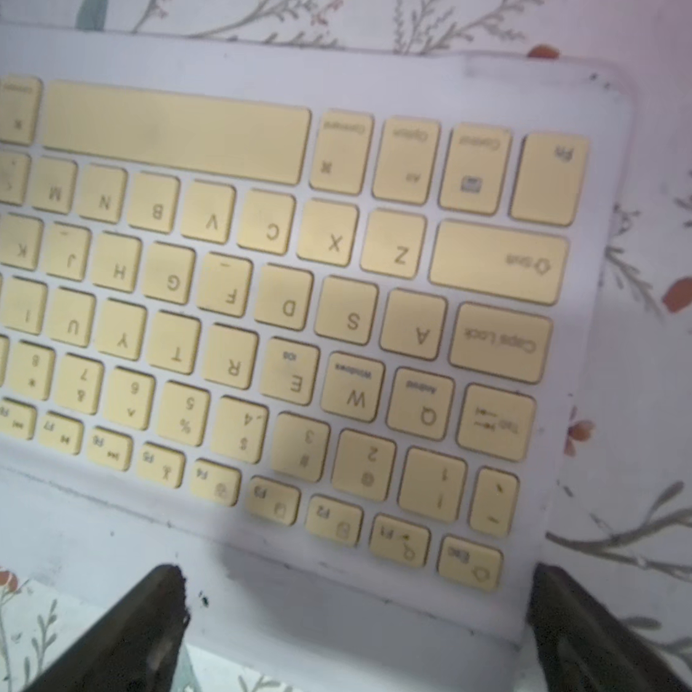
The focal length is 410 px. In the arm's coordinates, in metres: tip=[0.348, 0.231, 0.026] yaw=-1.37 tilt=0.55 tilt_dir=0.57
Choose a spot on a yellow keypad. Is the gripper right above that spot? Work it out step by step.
Yellow keypad: at (212, 479)
Spot straight below the gripper: (367, 575)
Error right in the picture ≈ -0.042 m
Error up in the picture ≈ 0.020 m
Picture right, in the arm's axes = (cos(yaw), sin(yaw)) = (cos(-1.37), sin(-1.37)) = (0.199, -0.980)
Picture up, in the arm's axes = (-sin(yaw), cos(yaw)) = (0.980, 0.199)
Move = error right × picture right + error up × picture up = -0.042 × (0.199, -0.980) + 0.020 × (0.980, 0.199) = (0.011, 0.045) m
Target = tip + move = (0.348, 0.231) + (0.011, 0.045) = (0.359, 0.276) m
Distance to move = √(0.011² + 0.045²) = 0.046 m
Lined up (within 0.02 m)? 0.046 ≥ 0.02, so no
